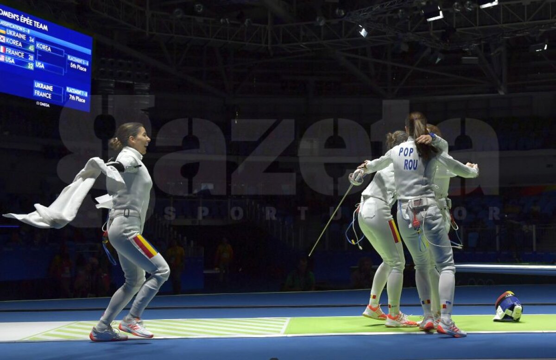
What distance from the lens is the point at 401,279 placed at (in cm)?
599

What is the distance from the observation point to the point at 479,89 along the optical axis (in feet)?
72.1

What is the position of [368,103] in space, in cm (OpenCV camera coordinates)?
(310, -263, 2236)

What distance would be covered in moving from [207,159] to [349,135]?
475cm

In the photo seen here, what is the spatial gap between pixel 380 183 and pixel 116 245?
2584 mm

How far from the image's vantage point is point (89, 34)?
12.1m

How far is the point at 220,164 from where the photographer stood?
779 inches

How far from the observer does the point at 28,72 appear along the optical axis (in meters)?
10.7

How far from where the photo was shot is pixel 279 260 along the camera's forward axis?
15.6 metres

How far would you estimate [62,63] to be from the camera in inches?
447

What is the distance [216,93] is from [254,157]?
3050mm

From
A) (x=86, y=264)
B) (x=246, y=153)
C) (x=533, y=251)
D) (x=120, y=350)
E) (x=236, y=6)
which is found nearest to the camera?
(x=120, y=350)

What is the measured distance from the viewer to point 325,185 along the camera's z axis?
19.5m

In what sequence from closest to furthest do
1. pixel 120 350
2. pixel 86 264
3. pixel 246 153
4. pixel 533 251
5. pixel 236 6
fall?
1. pixel 120 350
2. pixel 86 264
3. pixel 533 251
4. pixel 236 6
5. pixel 246 153

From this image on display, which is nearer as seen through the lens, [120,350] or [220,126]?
[120,350]

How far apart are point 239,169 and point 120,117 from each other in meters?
3.81

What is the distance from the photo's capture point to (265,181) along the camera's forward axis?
19547mm

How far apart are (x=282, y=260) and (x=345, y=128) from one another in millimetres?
7038

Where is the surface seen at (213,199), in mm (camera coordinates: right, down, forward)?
(-1720, 515, 17500)

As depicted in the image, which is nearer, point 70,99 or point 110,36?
point 70,99

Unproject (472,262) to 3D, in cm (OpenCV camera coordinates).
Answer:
(414, 176, 1389)

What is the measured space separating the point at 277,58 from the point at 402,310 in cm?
1229

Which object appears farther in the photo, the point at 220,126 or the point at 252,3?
the point at 220,126
